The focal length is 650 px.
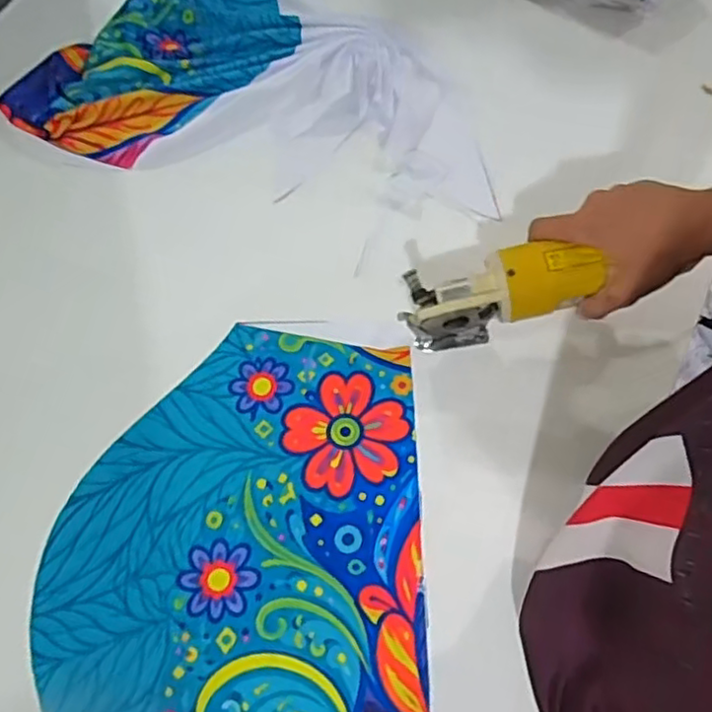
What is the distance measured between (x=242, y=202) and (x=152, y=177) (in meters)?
0.090

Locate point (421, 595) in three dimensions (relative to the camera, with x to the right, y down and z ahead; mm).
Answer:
(52, 189, 516)

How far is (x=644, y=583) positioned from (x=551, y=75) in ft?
1.773

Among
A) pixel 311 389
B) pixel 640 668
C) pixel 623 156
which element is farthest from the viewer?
pixel 623 156

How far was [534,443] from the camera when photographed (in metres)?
0.544

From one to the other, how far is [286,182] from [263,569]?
0.364m

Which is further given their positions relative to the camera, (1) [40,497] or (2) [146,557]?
(1) [40,497]

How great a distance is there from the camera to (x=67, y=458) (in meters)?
0.614

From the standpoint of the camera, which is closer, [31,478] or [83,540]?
[83,540]

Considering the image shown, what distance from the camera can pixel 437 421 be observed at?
1.821ft

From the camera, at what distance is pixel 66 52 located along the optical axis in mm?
696

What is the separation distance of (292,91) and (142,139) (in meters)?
0.159

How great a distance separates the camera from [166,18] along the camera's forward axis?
0.713 m

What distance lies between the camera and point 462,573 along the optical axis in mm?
522

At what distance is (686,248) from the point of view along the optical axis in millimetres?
455

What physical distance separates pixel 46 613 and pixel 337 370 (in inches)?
11.46

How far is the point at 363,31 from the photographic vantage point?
68.6 cm

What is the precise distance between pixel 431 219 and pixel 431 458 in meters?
0.235

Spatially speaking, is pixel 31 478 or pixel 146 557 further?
pixel 31 478

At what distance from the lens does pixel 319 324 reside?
0.598 m

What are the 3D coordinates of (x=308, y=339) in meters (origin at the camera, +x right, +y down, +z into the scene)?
(-0.042, -0.015, 0.589)

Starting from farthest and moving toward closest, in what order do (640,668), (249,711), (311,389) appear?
1. (311,389)
2. (249,711)
3. (640,668)

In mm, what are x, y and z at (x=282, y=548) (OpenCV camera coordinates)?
(-58, 154, 529)
